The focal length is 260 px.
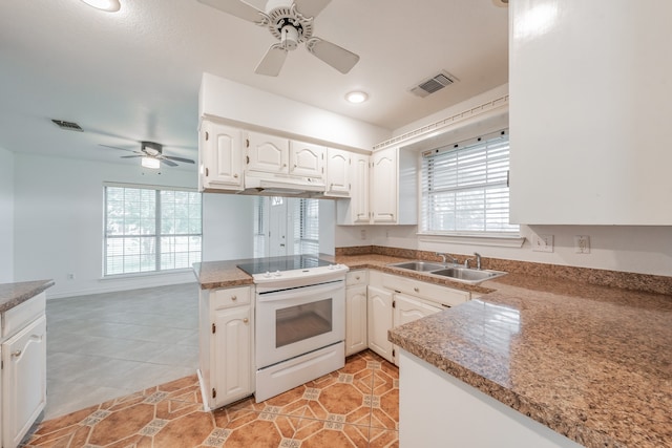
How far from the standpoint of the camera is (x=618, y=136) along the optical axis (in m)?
0.87

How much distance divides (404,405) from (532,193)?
3.17 ft

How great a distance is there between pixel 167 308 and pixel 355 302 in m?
3.13

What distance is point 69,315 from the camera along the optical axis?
141 inches

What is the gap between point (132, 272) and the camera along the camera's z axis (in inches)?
195

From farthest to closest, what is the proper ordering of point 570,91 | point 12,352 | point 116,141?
point 116,141
point 12,352
point 570,91

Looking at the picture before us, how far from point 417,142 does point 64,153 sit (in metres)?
5.46

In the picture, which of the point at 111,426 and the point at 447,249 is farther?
the point at 447,249

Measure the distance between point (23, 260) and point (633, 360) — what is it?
22.1 ft

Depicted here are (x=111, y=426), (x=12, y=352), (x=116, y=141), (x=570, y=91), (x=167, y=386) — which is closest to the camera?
(x=570, y=91)

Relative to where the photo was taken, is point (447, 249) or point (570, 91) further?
point (447, 249)

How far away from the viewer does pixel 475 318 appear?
3.28ft

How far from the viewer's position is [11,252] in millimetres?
3988

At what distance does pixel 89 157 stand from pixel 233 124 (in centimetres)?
409

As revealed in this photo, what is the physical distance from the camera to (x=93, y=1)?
4.30ft

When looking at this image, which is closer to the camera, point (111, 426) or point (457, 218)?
point (111, 426)

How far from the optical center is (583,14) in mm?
925

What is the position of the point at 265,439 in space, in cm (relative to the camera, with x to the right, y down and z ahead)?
(-42, 127, 151)

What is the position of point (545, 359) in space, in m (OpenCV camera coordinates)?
(0.57, 0.37, 0.69)

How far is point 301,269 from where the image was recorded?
214 centimetres

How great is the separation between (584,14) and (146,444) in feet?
9.54

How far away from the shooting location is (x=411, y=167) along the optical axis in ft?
9.02

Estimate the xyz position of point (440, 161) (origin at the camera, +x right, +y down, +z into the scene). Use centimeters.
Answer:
(109, -66, 267)
